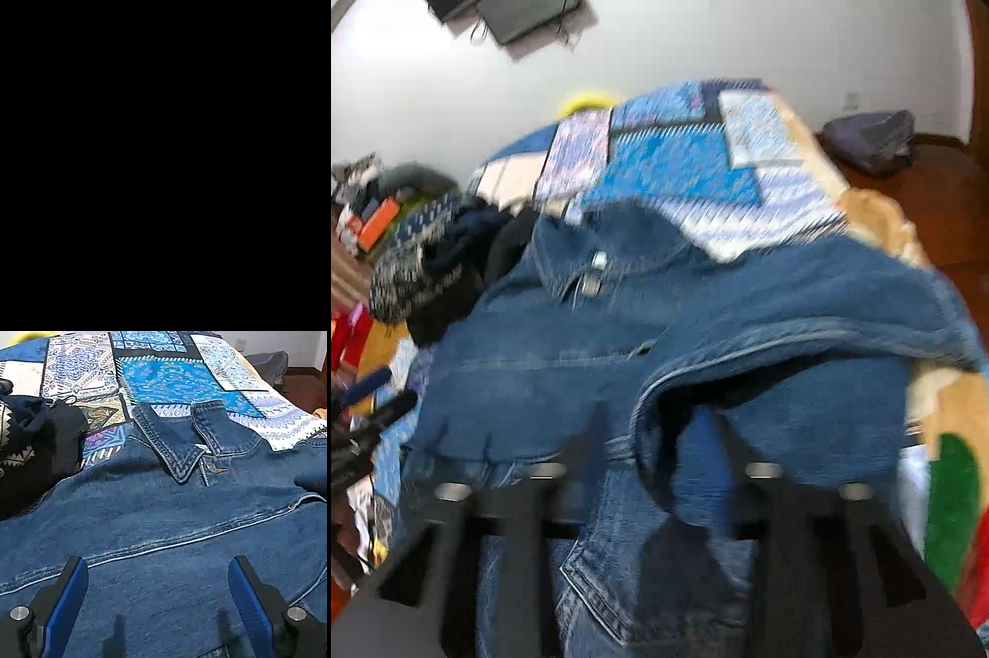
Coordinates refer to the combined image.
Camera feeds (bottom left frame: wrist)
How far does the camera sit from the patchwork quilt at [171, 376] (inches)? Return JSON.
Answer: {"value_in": 20.9}
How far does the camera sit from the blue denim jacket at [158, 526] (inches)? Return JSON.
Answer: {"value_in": 9.6}
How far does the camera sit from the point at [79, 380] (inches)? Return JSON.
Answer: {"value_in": 19.6}
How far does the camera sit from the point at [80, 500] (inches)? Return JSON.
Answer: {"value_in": 10.2}
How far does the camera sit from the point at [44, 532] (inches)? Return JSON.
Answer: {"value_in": 9.4}
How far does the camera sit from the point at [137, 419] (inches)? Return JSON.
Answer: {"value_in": 11.4}
